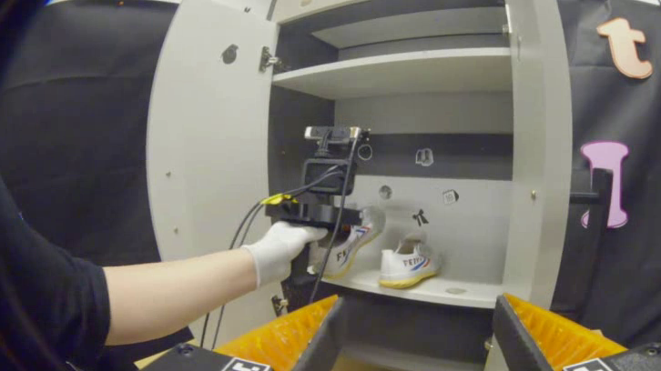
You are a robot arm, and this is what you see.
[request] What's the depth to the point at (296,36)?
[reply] About 632mm
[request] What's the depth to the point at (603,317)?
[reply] About 601mm
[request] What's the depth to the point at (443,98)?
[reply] About 653mm
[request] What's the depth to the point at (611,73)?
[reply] About 545mm
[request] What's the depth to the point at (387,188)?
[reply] About 761mm
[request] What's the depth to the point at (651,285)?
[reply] About 484mm
